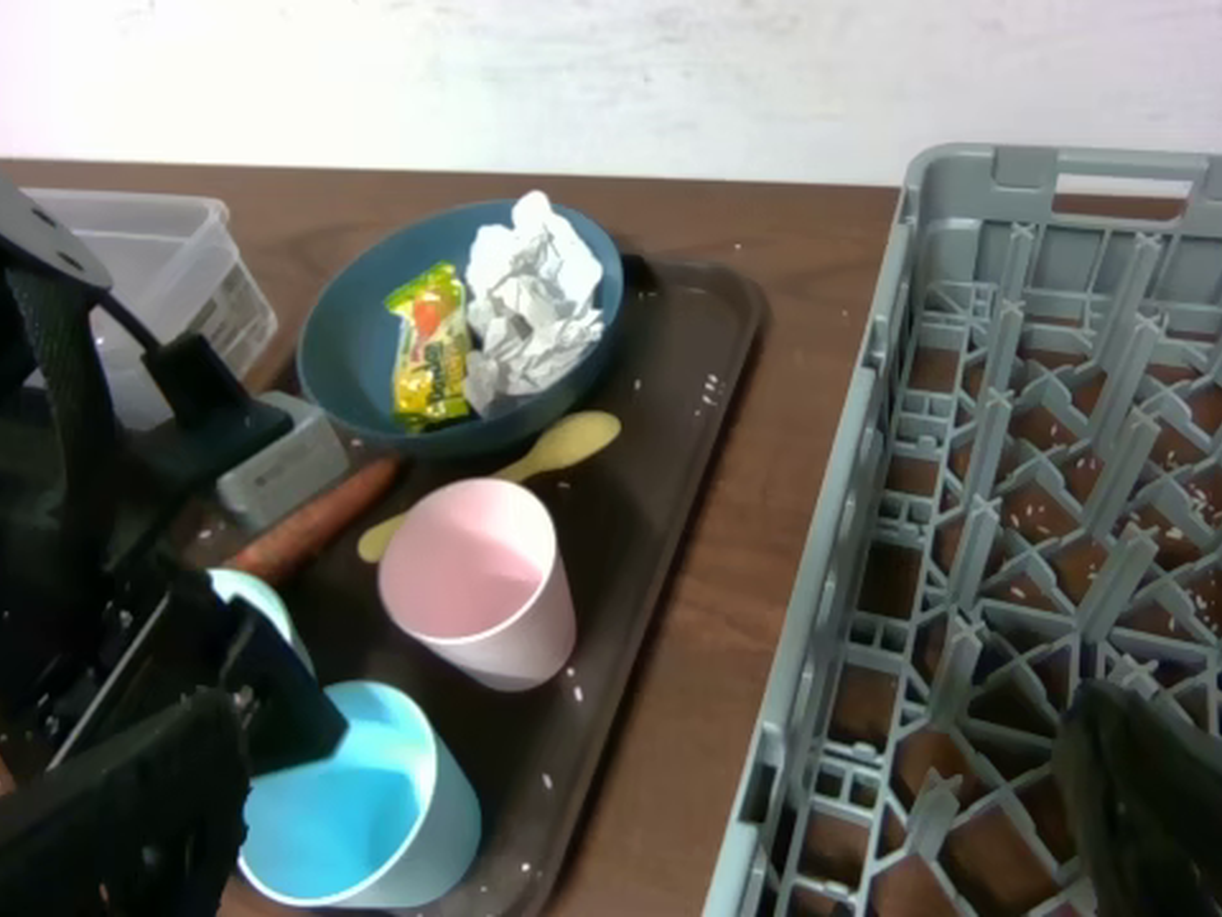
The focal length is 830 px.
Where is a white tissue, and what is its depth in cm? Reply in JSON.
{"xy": [533, 271], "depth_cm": 50.1}
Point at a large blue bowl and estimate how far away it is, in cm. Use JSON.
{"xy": [352, 329], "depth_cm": 53.1}
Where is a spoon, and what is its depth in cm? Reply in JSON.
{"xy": [574, 441], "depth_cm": 46.8}
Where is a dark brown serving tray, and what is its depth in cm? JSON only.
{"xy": [528, 737], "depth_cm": 37.9}
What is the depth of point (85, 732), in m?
0.221
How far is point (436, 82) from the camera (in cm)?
60.8
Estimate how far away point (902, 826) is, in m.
0.320
